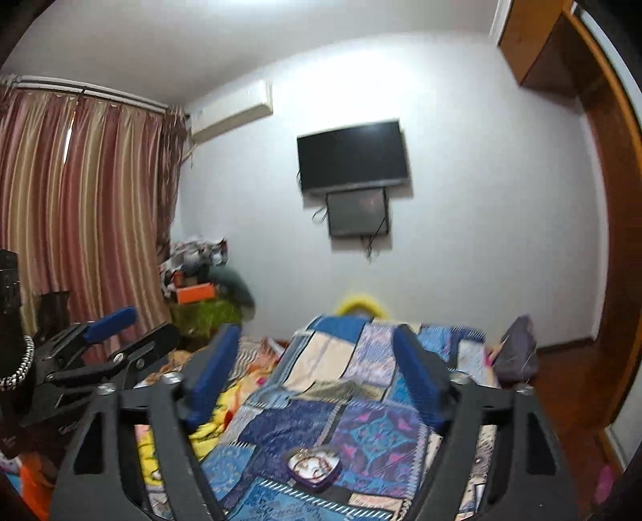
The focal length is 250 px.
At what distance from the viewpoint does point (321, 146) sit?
1575 millimetres

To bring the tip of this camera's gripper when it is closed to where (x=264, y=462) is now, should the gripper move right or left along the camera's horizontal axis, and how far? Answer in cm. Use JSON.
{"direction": "left", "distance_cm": 9.6}

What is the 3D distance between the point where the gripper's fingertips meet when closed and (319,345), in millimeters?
808

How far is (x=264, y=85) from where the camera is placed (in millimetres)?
1611

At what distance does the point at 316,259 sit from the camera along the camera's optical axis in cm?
177.9

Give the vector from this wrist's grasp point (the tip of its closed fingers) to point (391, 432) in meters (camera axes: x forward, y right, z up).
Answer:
(0.278, 0.160, -0.309)

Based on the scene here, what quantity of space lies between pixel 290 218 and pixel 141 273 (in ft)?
4.28

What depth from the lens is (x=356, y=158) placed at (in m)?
1.50

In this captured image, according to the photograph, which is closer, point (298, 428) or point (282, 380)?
point (298, 428)

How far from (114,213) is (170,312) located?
968mm

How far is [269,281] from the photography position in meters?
1.94

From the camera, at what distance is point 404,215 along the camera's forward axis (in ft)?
4.96

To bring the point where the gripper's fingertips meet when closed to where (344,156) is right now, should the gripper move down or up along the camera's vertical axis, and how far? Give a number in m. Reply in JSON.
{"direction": "up", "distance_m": 0.761}

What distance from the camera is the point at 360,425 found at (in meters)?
0.44

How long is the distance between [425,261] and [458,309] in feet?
1.37

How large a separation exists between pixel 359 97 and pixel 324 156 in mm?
552

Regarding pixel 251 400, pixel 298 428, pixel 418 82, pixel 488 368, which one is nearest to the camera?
pixel 298 428

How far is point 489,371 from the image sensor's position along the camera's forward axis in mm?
674

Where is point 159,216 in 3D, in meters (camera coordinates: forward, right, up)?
(1.976, -1.437, 0.459)

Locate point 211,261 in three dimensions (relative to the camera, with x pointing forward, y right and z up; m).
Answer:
(1.839, -0.794, 0.026)

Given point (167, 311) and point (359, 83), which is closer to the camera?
point (359, 83)

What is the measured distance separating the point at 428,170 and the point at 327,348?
1274 millimetres

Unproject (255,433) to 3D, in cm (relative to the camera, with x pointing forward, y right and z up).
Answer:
(45.2, -12.9, -37.9)

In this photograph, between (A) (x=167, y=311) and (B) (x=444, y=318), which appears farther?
(A) (x=167, y=311)

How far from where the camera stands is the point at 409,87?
4.394 ft

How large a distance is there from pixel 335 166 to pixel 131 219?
168.7 centimetres

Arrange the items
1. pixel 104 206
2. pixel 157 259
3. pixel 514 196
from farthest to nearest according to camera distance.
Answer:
1. pixel 157 259
2. pixel 104 206
3. pixel 514 196
